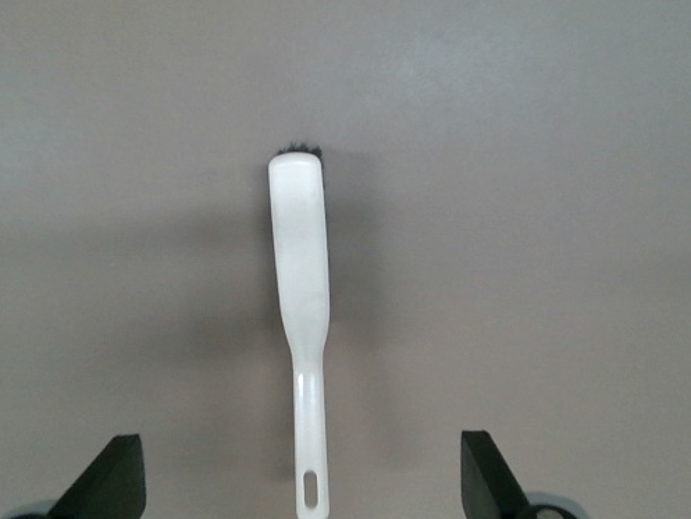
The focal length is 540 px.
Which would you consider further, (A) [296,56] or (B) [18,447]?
(B) [18,447]

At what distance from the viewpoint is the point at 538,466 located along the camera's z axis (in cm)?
48.8

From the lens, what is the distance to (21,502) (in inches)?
19.80

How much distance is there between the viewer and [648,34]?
0.401 metres

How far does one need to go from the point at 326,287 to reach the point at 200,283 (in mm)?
118

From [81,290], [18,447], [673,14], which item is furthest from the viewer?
[18,447]

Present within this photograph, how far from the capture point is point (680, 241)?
1.440 ft

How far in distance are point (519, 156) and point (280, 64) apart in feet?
0.661

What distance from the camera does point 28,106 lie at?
0.424 metres

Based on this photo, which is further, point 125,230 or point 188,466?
point 188,466

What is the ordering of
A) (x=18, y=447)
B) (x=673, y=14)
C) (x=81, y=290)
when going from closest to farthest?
(x=673, y=14), (x=81, y=290), (x=18, y=447)

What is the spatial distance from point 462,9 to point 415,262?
0.200 meters

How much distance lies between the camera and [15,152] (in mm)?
434

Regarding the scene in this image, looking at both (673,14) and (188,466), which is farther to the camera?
(188,466)

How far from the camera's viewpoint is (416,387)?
0.474m

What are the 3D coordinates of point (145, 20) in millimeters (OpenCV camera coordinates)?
(-155, -185, 407)

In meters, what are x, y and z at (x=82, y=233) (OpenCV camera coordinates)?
(-0.222, -0.022, 0.450)

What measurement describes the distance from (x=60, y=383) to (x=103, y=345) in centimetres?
5.6

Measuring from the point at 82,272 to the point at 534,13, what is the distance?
42.1cm

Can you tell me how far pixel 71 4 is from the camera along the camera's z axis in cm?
40.4

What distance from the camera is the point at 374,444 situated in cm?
48.8

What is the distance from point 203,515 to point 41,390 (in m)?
0.189

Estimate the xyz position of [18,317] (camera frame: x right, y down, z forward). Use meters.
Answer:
(-0.287, 0.051, 0.467)
